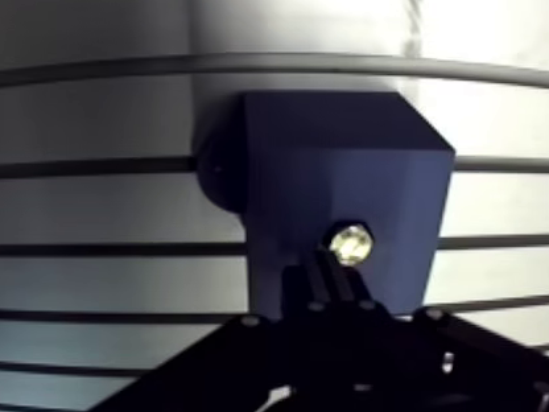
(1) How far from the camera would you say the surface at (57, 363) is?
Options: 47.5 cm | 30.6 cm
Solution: 30.6 cm
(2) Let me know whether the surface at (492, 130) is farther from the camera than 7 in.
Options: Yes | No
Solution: Yes
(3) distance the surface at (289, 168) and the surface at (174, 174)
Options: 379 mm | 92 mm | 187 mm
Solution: 92 mm
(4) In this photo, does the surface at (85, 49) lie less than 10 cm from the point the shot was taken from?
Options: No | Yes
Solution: No
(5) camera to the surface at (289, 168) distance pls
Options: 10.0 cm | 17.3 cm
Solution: 17.3 cm
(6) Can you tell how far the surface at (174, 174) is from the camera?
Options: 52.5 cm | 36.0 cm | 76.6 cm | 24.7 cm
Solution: 24.7 cm
